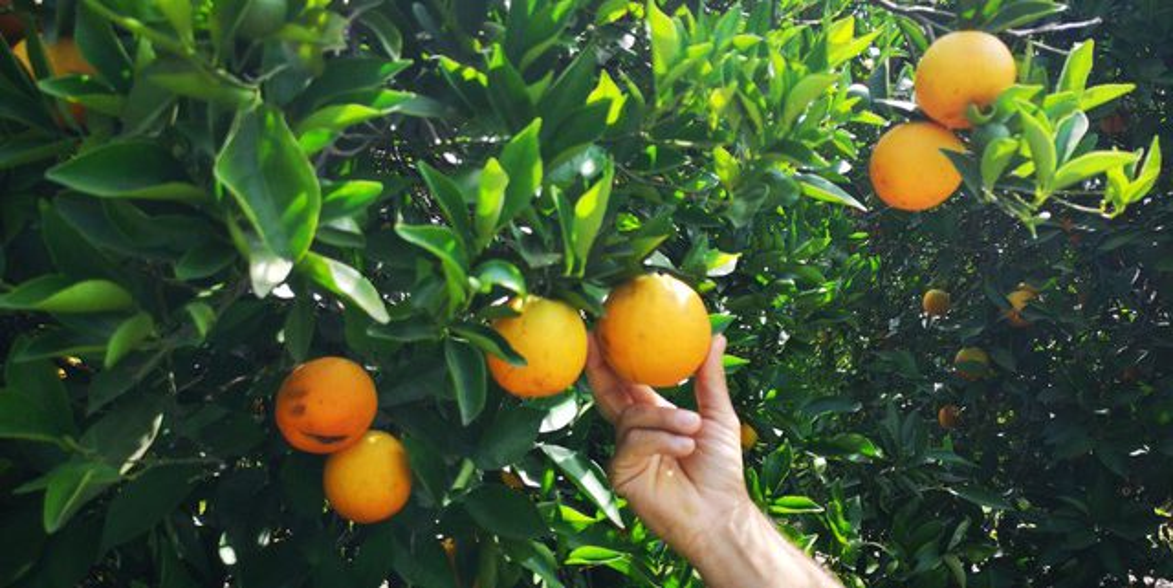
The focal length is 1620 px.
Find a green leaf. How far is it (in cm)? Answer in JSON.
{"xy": [272, 180], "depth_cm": 88.7}
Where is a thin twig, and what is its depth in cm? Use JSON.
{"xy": [1056, 28], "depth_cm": 118.0}
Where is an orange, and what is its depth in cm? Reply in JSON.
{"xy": [655, 330], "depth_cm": 108.0}
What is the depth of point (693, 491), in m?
1.301
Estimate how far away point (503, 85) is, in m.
1.047
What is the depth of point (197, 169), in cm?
93.8
